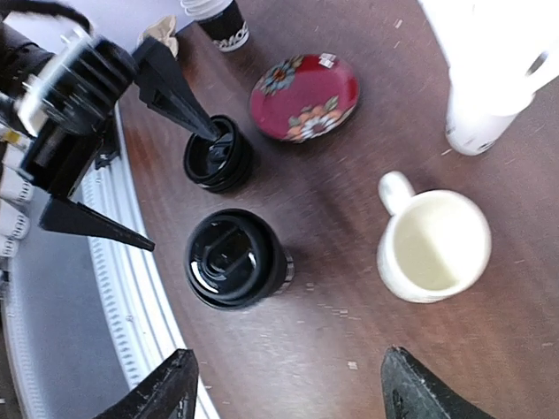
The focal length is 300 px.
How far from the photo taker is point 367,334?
295 mm

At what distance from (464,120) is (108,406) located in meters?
0.633

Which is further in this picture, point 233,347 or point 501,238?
point 233,347

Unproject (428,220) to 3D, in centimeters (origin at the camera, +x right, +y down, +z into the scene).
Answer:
(14.4, 1.1, 26.5)

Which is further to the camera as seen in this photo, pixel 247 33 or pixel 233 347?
pixel 247 33

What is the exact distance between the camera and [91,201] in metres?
0.496

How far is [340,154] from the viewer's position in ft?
1.211

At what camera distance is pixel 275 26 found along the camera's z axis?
488 mm

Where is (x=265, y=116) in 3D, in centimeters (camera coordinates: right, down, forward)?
(-2.0, -13.2, 41.1)

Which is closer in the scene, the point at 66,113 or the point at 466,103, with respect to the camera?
the point at 66,113

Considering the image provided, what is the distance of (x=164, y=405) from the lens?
6.9cm

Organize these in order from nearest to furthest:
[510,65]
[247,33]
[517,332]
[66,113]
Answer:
[66,113] → [510,65] → [517,332] → [247,33]

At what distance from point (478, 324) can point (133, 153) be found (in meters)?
0.582

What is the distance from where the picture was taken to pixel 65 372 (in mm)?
404

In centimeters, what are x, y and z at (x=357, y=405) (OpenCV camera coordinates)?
(8.4, 21.4, 27.2)

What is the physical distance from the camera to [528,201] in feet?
0.895

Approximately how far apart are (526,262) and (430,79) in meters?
0.273

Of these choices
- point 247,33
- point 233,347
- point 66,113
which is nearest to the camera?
point 66,113

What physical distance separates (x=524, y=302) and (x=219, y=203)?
40.3 centimetres

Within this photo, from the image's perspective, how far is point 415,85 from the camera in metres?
0.365

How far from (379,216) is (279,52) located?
323 millimetres

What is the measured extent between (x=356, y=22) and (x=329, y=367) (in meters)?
0.518

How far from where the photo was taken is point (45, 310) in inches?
18.30
